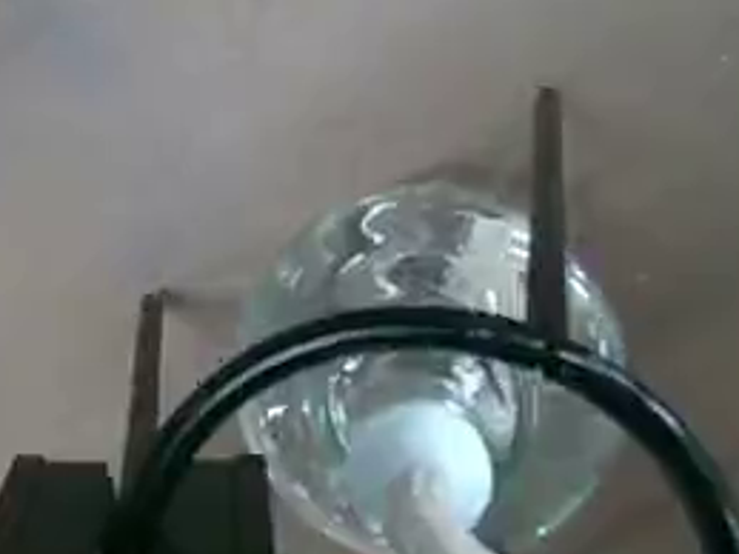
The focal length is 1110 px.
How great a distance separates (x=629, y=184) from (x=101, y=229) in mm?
126

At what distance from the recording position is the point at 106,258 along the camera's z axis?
0.272 metres

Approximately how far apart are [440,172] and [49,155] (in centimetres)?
9.6

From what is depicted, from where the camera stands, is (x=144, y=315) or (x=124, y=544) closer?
(x=124, y=544)

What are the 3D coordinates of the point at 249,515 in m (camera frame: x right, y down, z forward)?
(-0.014, 0.028, 0.133)

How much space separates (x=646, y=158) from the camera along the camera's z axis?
259 millimetres

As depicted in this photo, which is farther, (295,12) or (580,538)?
(580,538)

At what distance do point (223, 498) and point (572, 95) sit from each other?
152 millimetres

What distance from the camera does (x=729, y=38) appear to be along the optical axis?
0.252m

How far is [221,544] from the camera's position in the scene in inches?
4.99

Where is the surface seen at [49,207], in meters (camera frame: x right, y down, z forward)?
(-0.080, -0.017, 0.270)

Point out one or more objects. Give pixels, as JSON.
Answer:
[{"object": "black wire tripod", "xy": [549, 221]}]

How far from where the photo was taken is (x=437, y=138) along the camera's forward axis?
0.260 m

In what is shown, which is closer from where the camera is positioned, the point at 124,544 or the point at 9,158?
the point at 124,544

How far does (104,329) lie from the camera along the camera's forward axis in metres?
0.276

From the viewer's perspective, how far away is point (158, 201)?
0.879 feet

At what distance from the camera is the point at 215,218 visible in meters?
0.268

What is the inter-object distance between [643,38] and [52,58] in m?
0.139
